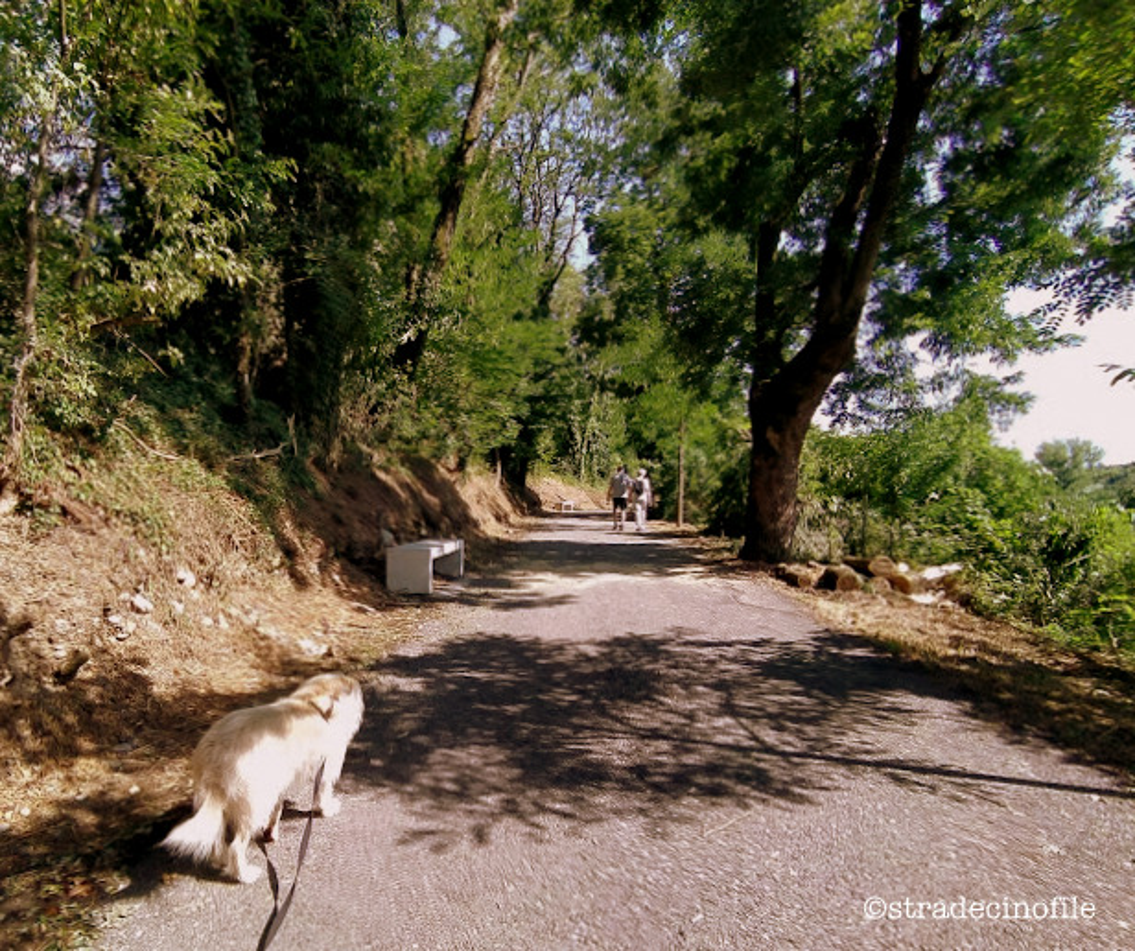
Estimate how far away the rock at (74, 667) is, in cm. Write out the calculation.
Opposite edges: (86, 649), (56, 683)
True size: about 27.3 cm
Apparent size = sqrt((86 - 56)^2 + (683 - 649)^2) = 45 px
Focal length: about 600 px
Depth = focal length * true size / apparent size = 600 * 27.3 / 45 = 364.0 cm
